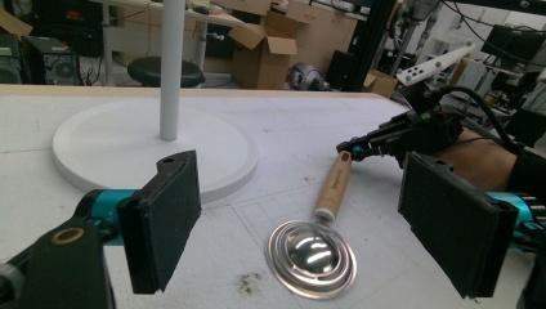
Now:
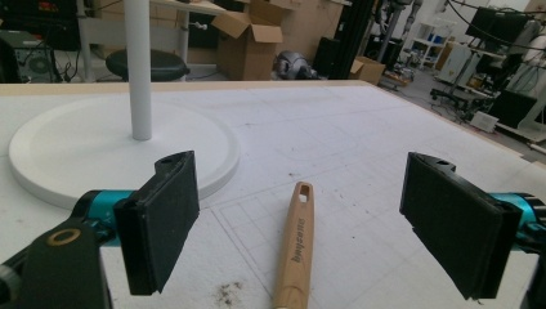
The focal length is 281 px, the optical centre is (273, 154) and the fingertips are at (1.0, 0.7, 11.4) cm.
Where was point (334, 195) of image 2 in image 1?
[347, 200]
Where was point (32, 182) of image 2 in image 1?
[74, 173]
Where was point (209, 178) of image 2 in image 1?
[230, 177]
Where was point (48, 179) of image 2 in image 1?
[87, 171]
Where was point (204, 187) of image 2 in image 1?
[225, 186]
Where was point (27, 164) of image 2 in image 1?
[68, 156]
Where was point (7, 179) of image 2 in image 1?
[50, 169]
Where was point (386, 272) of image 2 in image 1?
[397, 274]
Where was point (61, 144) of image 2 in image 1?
[96, 141]
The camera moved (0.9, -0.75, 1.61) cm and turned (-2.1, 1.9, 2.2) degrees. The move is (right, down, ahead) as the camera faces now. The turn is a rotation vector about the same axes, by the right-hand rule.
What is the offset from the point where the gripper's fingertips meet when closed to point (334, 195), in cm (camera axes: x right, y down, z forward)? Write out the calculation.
In image 1: (347, 200)
Lens distortion: small
Without the rotation = (347, 200) rotated by (2.1, -1.9, -2.2) degrees = (338, 187)
Disparity in y = 187 − 195 = -8 px, too small to triangulate
Depth by eye ≈ 29.9 cm
Right of the camera = (x − centre x) × depth ÷ focal length = (334 − 273) × 29.9 ÷ 281 = 6.5 cm
Down from the camera = (y − centre y) × depth ÷ focal length = (195 − 154) × 29.9 ÷ 281 = 4.4 cm
Offset = (right, down, depth) − fingertips = (6.5, 4.4, 29.9) − (1.0, 0.7, 11.4) = (5.5, 3.7, 18.5) cm
Is that point where the fingertips would close? no
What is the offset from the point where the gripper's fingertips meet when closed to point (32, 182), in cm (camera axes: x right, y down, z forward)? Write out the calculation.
In image 1: (74, 173)
Lens distortion: small
Without the rotation = (74, 173) rotated by (2.1, -1.9, -2.2) degrees = (61, 171)
Disparity in x = 61 − 32 = 29 px
Pixels from centre = 61 − 273 = -212 px
Depth = (focal length × move right − pixels from centre × move ahead) ÷ disparity = (281 × 0.9 − (-212) × 1.61) ÷ 29 = (252.9 − (-341.32)) ÷ 29 = 594.22 ÷ 29 = 20.5 cm
Right of the camera ≈ -17.8 cm
Down from the camera ≈ 2.1 cm
Offset = (right, down, depth) − fingertips = (-17.8, 2.1, 20.5) − (1.0, 0.7, 11.4) = (-18.8, 1.4, 9.1) cm
Is that point where the fingertips would close? no
